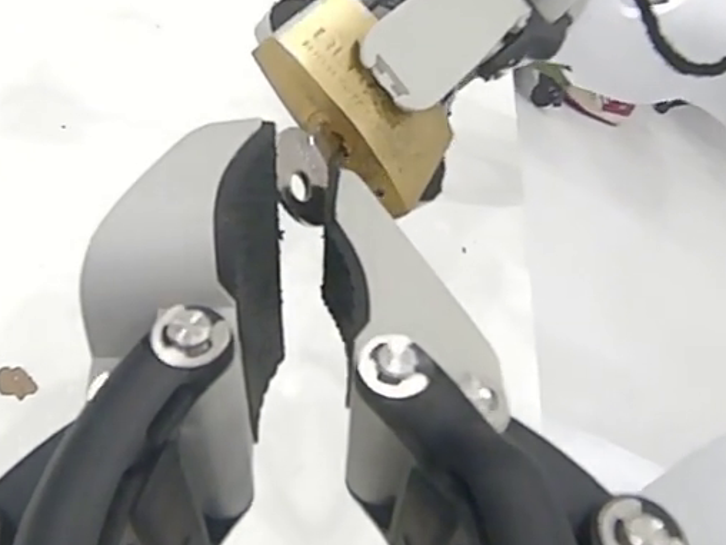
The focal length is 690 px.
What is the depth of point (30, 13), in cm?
35.6
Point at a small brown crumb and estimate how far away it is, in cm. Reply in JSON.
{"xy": [16, 378], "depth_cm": 23.9}
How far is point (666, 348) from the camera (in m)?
1.805
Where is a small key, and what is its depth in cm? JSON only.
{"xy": [310, 170], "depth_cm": 13.0}
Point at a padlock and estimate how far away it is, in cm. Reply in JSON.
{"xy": [347, 100], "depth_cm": 13.7}
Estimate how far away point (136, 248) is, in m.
0.098
